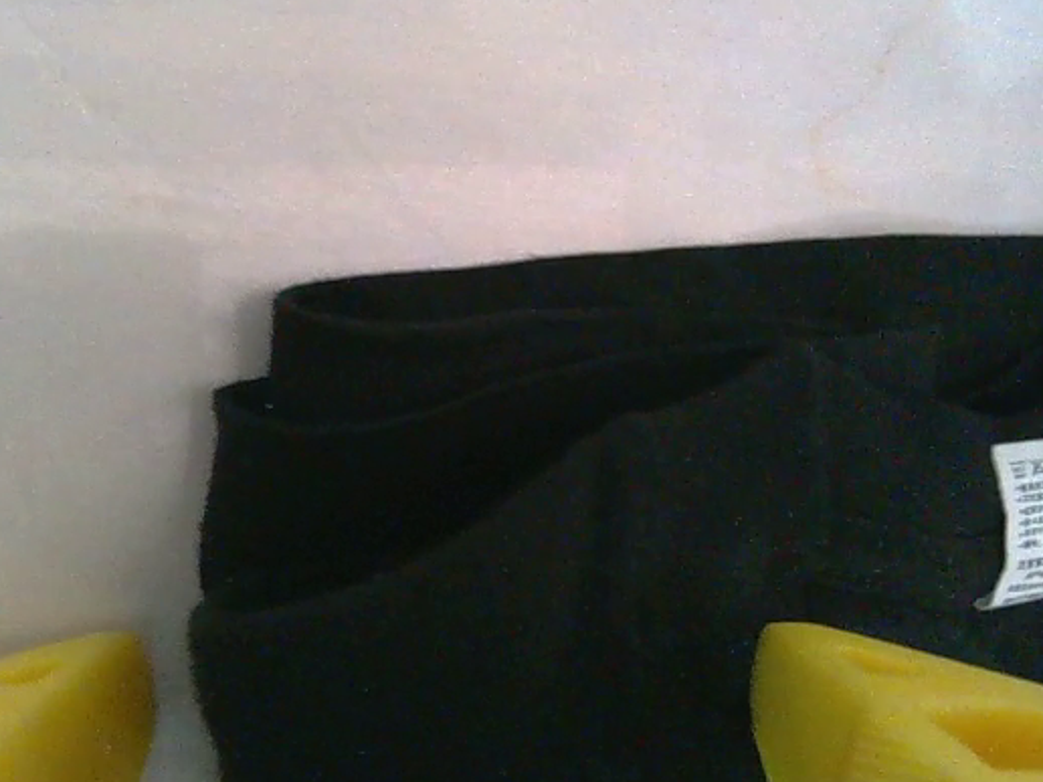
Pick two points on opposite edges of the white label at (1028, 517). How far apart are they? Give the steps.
Real span ≈ 2.5 cm
Opposite edges: (1028, 441), (1028, 601)
Apparent span = 601 − 441 = 160 px
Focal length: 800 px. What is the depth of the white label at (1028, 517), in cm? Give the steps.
Distance from the camera = focal length × real span / apparent span = 800 × 2.5 / 160 = 12.5 cm
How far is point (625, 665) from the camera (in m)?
0.096
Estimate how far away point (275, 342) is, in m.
0.093
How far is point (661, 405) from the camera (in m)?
0.104
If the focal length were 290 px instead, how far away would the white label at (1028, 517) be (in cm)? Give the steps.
Distance from the camera = focal length × real span / apparent span = 290 × 2.5 / 160 = 4.5 cm
